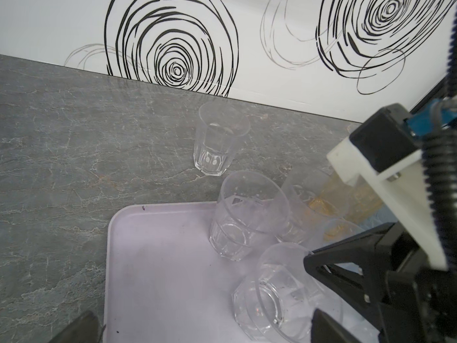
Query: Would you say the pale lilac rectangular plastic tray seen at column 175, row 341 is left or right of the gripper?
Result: Left, that's it.
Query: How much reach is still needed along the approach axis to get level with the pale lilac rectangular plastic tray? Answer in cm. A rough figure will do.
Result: Roughly 8 cm ahead of the tips.
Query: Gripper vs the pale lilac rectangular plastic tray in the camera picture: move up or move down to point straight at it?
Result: Shift down.
